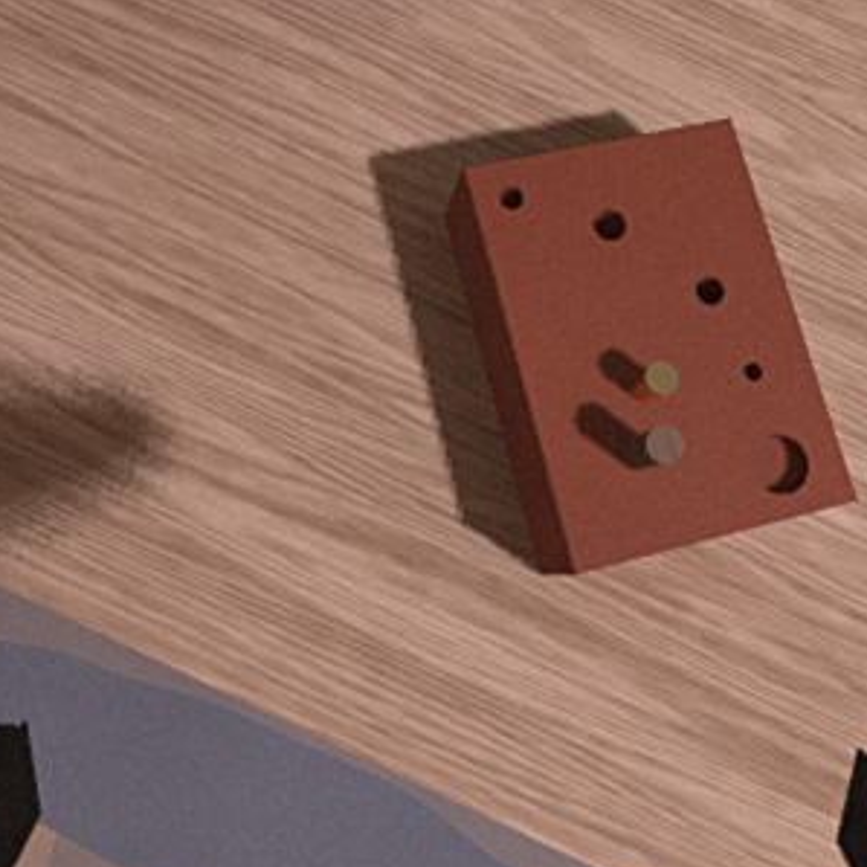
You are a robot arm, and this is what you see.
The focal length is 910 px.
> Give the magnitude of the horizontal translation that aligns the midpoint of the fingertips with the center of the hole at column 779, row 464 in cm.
11.6
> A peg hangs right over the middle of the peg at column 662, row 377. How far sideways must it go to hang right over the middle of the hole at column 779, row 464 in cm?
4.0
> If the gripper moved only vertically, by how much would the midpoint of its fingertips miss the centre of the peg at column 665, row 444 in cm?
8.6
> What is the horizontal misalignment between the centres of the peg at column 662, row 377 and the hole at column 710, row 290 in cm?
3.3
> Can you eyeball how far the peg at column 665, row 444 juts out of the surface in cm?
1.7
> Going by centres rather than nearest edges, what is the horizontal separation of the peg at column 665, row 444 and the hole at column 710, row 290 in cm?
4.9
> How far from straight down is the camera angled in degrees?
12
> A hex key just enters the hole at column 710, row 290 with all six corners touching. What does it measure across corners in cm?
0.8
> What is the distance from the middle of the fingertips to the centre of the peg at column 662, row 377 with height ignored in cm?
9.9
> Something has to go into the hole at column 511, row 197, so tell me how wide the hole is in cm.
0.7
